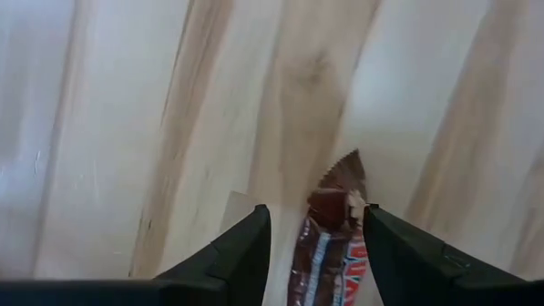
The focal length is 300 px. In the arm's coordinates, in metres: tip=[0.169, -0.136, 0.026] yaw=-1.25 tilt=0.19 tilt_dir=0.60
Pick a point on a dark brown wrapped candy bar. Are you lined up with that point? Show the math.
Dark brown wrapped candy bar: pixel (327, 260)
Spot straight below the gripper: (317, 205)
Error right in the image ~ 0.004 m
Error up in the image ~ -0.025 m
Image right, in the arm's axes = (cos(yaw), sin(yaw)) = (cos(-1.25), sin(-1.25)) = (0.315, -0.949)
Image up, in the arm's axes = (-sin(yaw), cos(yaw)) = (0.949, 0.315)
Move = error right * image right + error up * image up = 0.004 * (0.315, -0.949) + (-0.025) * (0.949, 0.315) = (-0.022, -0.012) m
New position = tip + move = (0.169, -0.136) + (-0.022, -0.012) = (0.147, -0.148) m
Distance to move = sqrt((-0.022)**2 + (-0.012)**2) = 0.025 m
Lined up (within 0.02 m)? 0.025 >= 0.02, so no
